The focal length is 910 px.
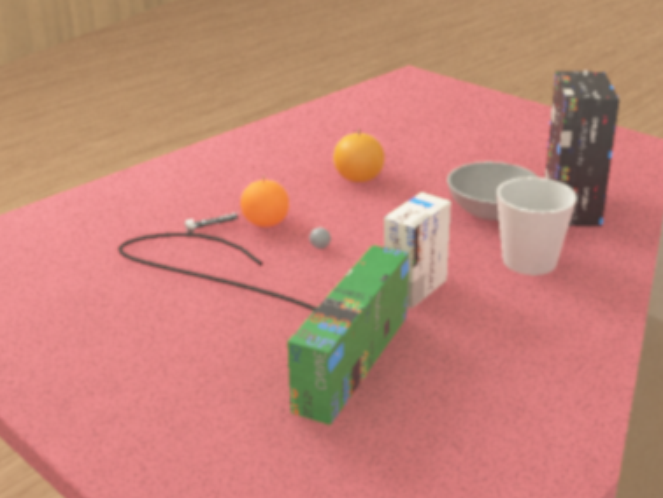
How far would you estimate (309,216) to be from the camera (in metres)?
1.15

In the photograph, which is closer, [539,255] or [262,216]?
[539,255]

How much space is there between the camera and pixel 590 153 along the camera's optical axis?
1.06 meters

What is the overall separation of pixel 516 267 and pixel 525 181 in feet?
0.33

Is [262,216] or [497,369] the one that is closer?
[497,369]

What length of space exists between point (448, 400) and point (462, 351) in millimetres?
77

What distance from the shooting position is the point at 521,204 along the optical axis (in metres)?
1.05

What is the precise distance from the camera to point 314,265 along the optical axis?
3.428 ft

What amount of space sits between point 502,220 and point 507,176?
19.0 centimetres

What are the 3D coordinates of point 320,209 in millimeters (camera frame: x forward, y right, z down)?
(1164, -15, -51)

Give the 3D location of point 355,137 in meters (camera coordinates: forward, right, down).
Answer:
(1.204, 0.031, -0.148)

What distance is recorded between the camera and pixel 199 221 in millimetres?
1116

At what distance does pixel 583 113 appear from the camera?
40.90 inches

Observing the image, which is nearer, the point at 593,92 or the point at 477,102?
the point at 593,92

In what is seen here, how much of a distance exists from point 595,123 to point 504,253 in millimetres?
188

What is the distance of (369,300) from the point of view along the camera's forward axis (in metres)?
0.83

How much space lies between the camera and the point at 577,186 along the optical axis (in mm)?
1086
